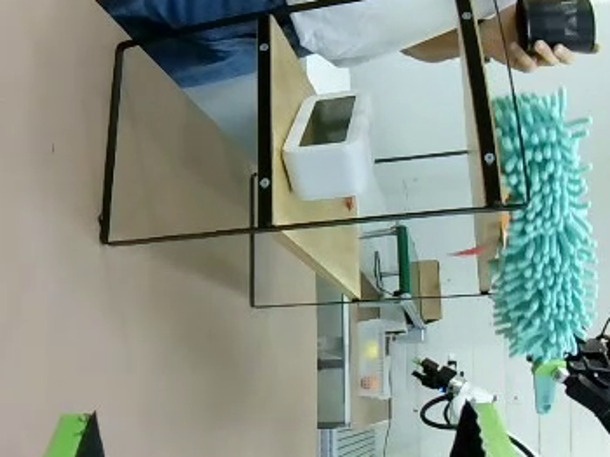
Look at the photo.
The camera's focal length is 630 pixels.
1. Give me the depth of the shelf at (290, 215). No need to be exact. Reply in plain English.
The z-distance from the camera to the shelf at (290, 215) is 53 centimeters.
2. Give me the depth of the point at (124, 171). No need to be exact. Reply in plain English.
The z-distance from the camera to the point at (124, 171) is 59 centimeters.
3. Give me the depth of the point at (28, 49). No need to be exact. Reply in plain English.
The z-distance from the camera to the point at (28, 49) is 45 centimeters.
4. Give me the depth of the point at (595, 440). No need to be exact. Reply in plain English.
The z-distance from the camera to the point at (595, 440) is 319 centimeters.
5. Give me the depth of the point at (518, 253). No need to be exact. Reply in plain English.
The z-distance from the camera to the point at (518, 253) is 57 centimeters.
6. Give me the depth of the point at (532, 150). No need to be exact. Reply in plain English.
The z-distance from the camera to the point at (532, 150) is 51 centimeters.
